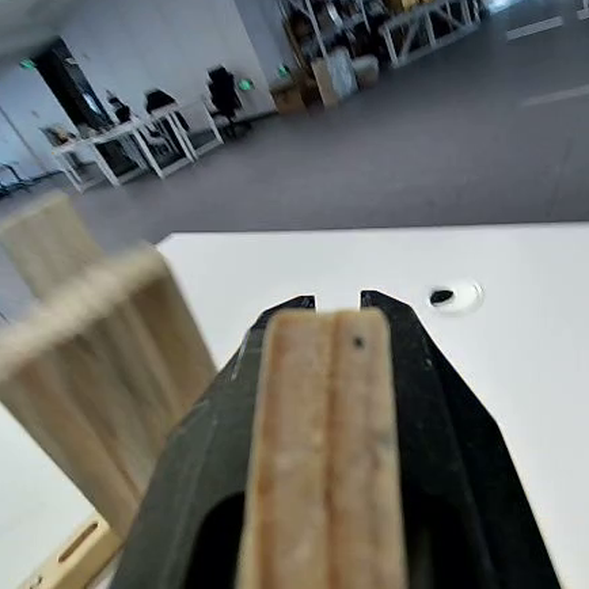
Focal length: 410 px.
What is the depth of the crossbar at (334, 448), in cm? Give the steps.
True size ~ 1.8 cm
Edge pixels: (251, 448), (398, 448)
Apparent size = 398 - 251 = 147 px
Depth = focal length * true size / apparent size = 410 * 1.8 / 147 = 5.0 cm
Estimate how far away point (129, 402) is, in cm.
16.8
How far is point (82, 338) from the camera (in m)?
0.150
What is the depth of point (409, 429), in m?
0.055
